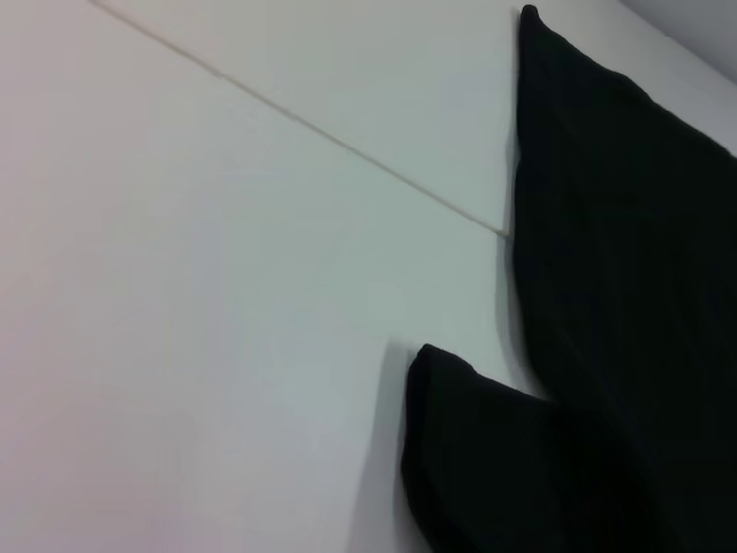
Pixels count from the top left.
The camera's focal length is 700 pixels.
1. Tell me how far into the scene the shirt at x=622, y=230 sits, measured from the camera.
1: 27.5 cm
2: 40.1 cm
2: 40.1 cm
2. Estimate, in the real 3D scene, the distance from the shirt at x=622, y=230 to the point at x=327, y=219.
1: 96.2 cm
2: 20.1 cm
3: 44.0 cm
2: 20.1 cm
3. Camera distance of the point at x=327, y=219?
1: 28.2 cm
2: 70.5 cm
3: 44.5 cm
1: 28.2 cm
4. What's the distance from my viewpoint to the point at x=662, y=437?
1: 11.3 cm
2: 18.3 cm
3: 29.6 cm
3: 29.6 cm
